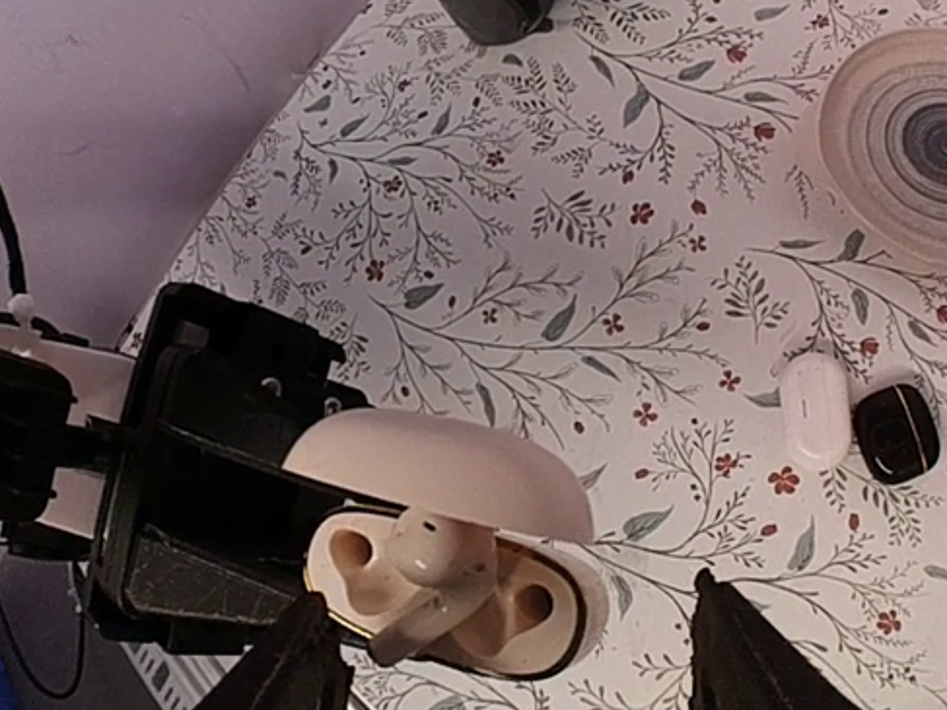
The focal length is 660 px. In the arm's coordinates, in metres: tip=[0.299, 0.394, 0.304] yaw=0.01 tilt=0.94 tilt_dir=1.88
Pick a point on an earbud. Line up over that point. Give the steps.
Earbud: pixel (440, 553)
Where the gripper would land: (520, 620)
Error right in the image ≈ -0.009 m
Error up in the image ≈ 0.011 m
Image right, in the arm's axes = (cos(yaw), sin(yaw)) = (cos(0.01), sin(0.01)) = (1.000, 0.010)
Image up, in the arm's axes = (-sin(yaw), cos(yaw)) = (-0.010, 1.000)
Move = error right · image right + error up · image up = -0.009 · (1.000, 0.010) + 0.011 · (-0.010, 1.000) = (-0.009, 0.011) m
Target = tip + move = (0.299, 0.394) + (-0.009, 0.011) = (0.290, 0.405) m
Length of the move = √((-0.009)² + 0.011²) = 0.014 m
Already lined up (within 0.02 m)? 0.014 < 0.02, so yes
